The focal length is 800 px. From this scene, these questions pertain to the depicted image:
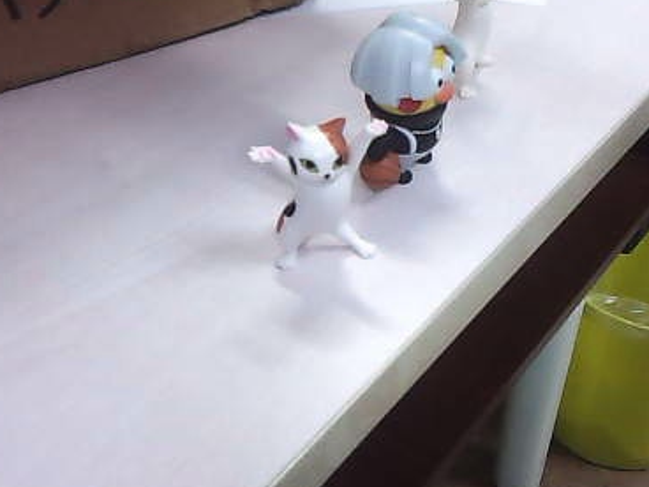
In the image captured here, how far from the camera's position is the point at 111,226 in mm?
300

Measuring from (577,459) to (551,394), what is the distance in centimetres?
25.3

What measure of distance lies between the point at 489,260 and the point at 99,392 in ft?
0.44

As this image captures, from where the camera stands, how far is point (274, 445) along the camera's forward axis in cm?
22.5

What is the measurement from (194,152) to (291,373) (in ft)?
0.41

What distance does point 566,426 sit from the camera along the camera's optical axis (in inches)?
41.92

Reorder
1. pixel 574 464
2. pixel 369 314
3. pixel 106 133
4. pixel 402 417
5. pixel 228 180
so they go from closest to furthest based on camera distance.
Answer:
pixel 369 314 < pixel 402 417 < pixel 228 180 < pixel 106 133 < pixel 574 464

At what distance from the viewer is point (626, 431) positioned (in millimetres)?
1005

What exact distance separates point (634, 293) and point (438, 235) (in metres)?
0.89

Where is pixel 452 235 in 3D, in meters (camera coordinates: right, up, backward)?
(0.046, 0.003, -0.284)

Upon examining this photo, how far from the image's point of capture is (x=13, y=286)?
279 millimetres

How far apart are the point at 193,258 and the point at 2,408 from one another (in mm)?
77

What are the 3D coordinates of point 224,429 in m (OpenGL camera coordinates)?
(-0.028, -0.053, -0.230)

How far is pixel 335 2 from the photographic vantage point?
1.386ft

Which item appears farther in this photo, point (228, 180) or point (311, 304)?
point (228, 180)

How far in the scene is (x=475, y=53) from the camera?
34.5cm

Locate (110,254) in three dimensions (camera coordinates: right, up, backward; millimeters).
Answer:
(-76, -4, -288)

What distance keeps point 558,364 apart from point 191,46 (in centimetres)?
59.0

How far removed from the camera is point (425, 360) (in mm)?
262

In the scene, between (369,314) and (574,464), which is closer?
(369,314)

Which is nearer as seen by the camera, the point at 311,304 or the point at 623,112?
the point at 311,304

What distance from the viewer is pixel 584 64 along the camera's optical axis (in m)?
0.36

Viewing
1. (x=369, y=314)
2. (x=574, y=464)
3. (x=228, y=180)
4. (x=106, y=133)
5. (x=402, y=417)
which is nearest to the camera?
(x=369, y=314)
